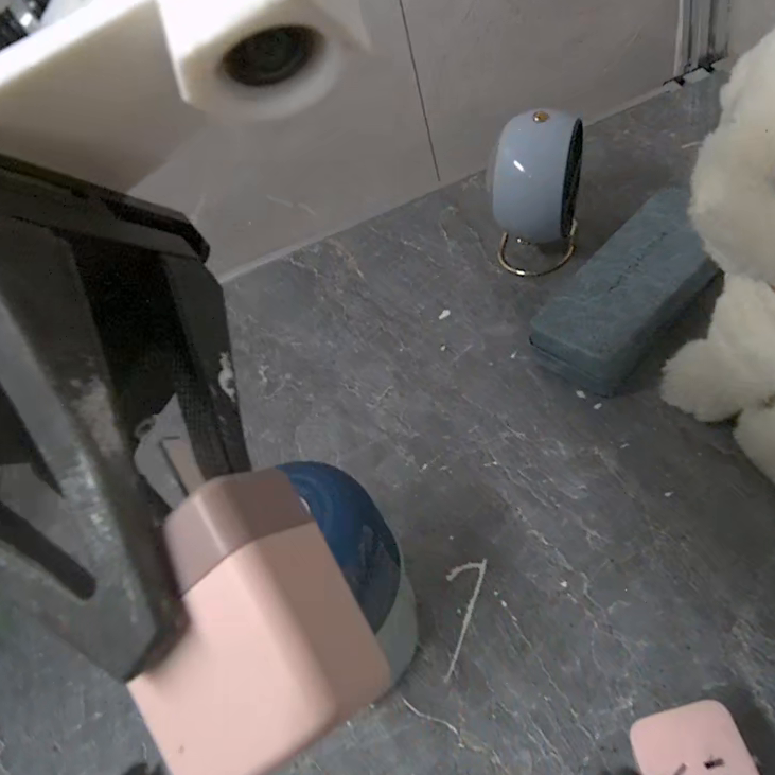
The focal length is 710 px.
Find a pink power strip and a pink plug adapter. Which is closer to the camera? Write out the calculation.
Pink power strip: pixel (691, 753), depth ≈ 30.4 cm
Pink plug adapter: pixel (274, 665), depth ≈ 11.7 cm
Depths: 11.7 < 30.4
Closer: pink plug adapter
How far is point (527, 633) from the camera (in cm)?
38.3
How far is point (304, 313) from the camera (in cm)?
59.5
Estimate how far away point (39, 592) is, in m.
0.127
